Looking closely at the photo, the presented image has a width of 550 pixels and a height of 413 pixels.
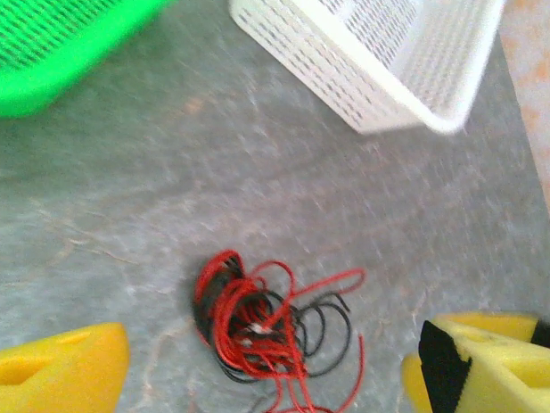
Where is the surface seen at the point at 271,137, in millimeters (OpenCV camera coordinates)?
(-4, -67, 343)

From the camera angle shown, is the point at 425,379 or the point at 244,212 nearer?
the point at 425,379

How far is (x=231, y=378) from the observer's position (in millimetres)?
261

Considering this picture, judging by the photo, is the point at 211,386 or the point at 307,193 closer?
the point at 211,386

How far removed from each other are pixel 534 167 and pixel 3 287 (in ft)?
2.29

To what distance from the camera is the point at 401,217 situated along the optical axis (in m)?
0.40

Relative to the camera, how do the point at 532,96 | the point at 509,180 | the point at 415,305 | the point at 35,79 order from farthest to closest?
the point at 532,96 → the point at 509,180 → the point at 415,305 → the point at 35,79

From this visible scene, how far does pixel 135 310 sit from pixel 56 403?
200 mm

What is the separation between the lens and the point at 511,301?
460 mm

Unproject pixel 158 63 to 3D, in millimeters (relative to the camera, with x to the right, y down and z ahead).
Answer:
(-103, -125, 305)

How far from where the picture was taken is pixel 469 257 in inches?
17.39

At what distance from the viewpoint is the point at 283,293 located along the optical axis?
31.2 centimetres

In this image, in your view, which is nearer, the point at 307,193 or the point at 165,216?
the point at 165,216

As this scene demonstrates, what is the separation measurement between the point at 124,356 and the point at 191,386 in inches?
7.56

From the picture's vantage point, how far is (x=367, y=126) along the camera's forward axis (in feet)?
1.21

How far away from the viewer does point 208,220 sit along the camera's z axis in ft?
0.97

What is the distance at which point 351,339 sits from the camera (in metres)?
0.33

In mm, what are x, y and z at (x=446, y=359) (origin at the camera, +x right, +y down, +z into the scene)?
(39, 35, 80)

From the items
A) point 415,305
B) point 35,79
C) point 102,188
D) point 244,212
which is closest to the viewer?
point 35,79

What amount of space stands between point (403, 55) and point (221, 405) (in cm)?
44.6

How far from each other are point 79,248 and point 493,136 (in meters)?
0.57

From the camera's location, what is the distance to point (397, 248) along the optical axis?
0.39m

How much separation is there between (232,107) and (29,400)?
299mm
